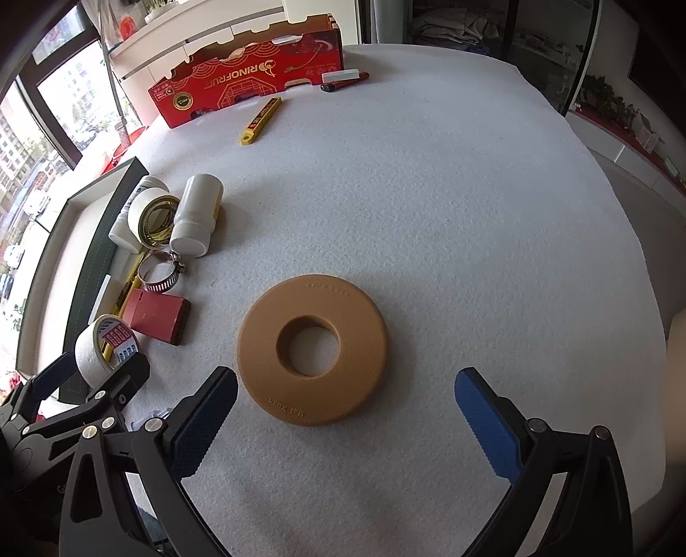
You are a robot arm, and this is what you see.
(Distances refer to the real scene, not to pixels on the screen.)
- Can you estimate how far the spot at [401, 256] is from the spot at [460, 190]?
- 8.3 cm
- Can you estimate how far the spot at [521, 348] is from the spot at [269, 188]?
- 22.4 cm
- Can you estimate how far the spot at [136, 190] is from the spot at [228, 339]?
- 17.6 cm
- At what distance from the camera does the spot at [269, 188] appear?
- 20.4 cm
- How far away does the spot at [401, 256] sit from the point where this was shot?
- 16.8 cm
